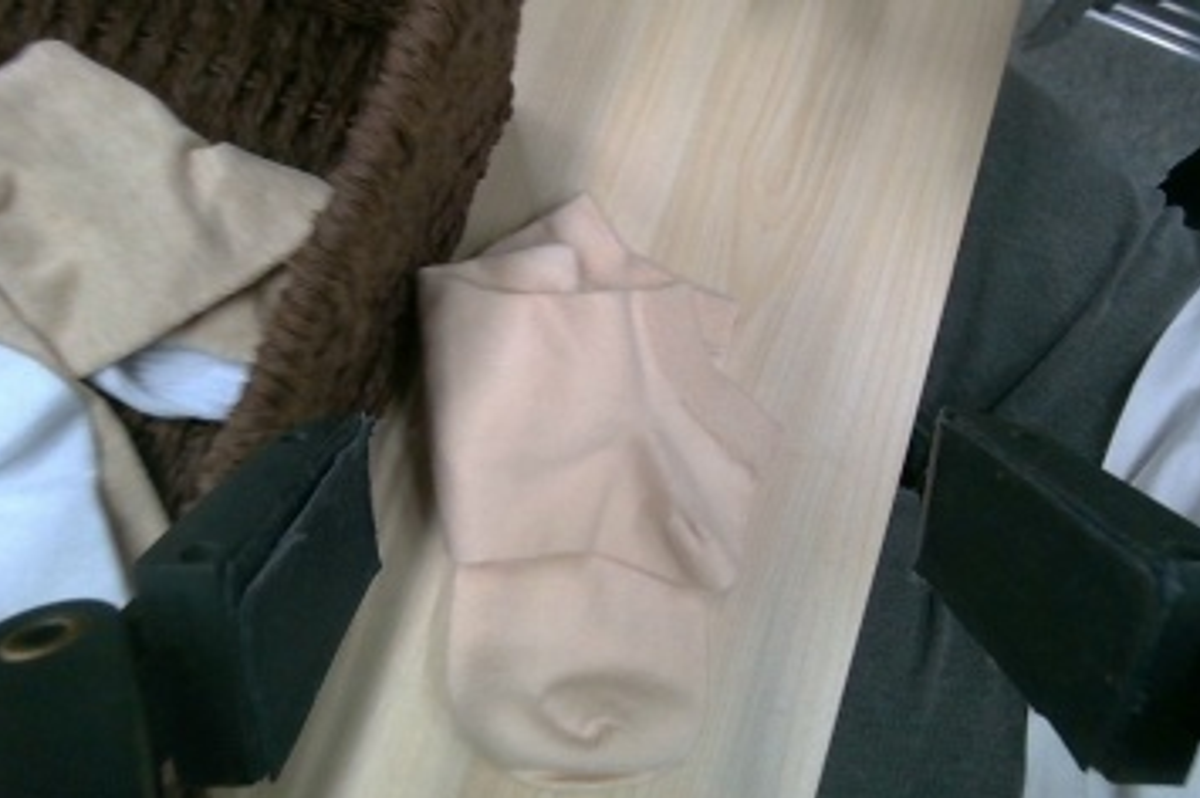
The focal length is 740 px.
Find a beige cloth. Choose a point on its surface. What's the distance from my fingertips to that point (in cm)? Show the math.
Where the fingertips would meet: at (640, 454), depth ≈ 11.4 cm
Beige cloth: at (606, 444), depth ≈ 23.7 cm
Forward = object depth − fingertip depth = 23.7 − 11.4 = 12.3 cm
Right of the fingertips ≈ -0.1 cm
Down from the fingertips ≈ 0.5 cm
Distance = √(forward² + right² + down²) = √(12.3² + (-0.1)² + 0.5²) = 12.3 cm
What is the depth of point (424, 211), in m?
0.169
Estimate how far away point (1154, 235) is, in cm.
35.2
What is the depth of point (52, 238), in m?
0.201
